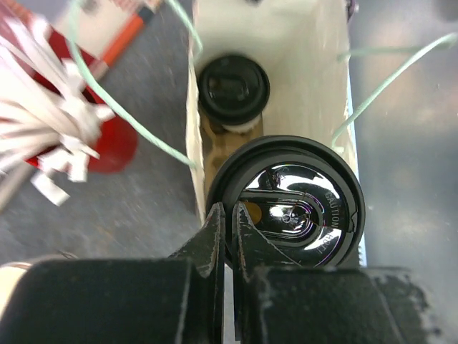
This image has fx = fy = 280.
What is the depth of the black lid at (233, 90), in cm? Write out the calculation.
Real size: about 8.2 cm
Edges: (233, 55), (233, 125)
Apparent size = 125 - 55 = 70 px
Depth = focal length * real size / apparent size = 280 * 8.2 / 70 = 32.8 cm
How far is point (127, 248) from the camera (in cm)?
45.1
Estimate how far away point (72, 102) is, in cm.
23.9
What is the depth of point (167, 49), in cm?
46.7
